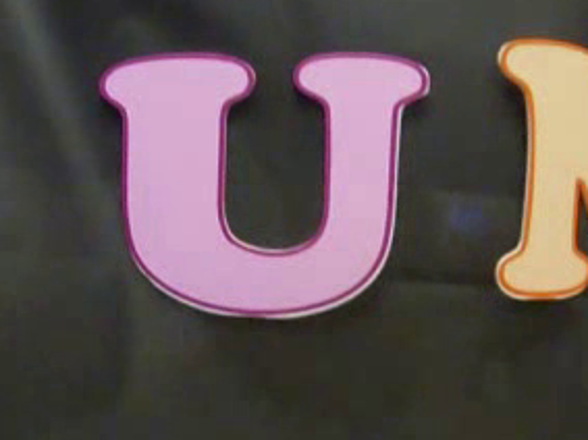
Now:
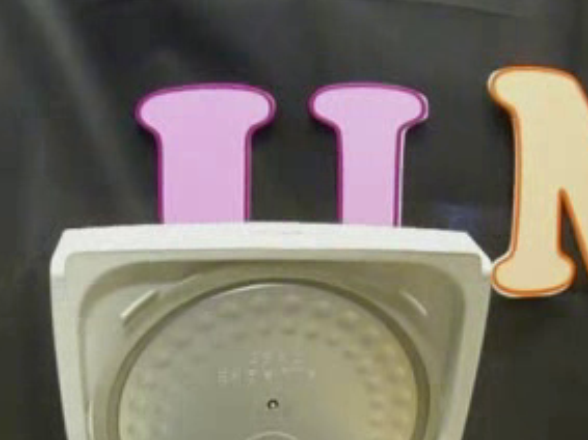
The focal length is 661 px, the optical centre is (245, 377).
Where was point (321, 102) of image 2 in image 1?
[307, 74]
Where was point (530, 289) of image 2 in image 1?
[541, 290]
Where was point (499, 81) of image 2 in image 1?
[511, 55]
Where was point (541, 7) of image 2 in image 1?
out of view
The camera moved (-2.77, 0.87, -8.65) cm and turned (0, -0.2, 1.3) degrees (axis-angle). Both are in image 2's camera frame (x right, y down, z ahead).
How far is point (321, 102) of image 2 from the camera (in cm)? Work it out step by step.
Match in image 1: (307, 74)
Lens distortion: too large to triangulate
Depth by eye ≈ 62.9 cm
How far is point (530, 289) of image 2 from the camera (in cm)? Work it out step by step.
Match in image 1: (541, 290)
Lens distortion: too large to triangulate
Depth by eye ≈ 67.8 cm
